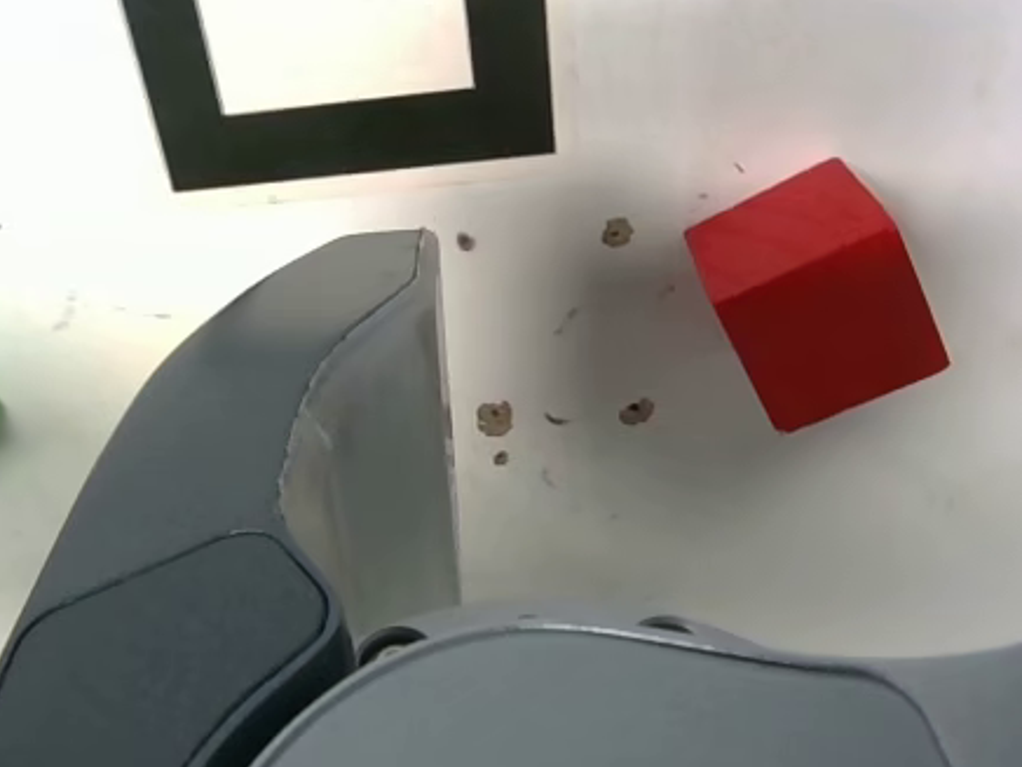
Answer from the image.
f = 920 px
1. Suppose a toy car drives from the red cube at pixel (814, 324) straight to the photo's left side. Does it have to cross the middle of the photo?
Yes
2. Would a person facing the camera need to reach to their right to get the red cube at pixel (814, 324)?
No
